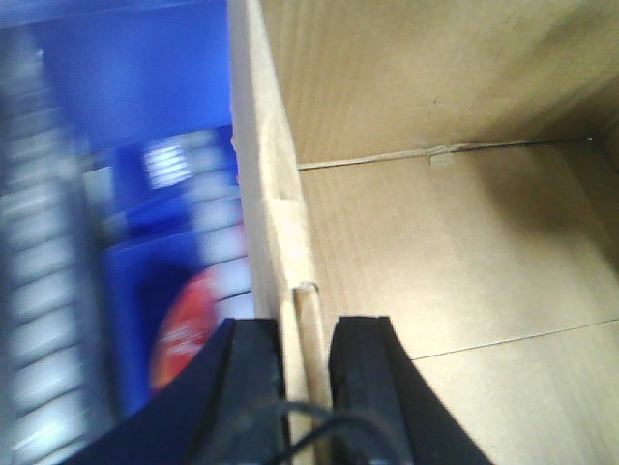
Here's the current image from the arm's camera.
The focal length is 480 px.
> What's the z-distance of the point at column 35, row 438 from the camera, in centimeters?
~31.6 cm
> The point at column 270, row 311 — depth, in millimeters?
~114 mm
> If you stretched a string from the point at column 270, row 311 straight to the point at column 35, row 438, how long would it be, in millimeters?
~290 mm
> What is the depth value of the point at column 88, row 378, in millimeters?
~349 mm
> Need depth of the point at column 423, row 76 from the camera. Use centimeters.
~29.2 cm
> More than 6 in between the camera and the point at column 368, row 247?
yes
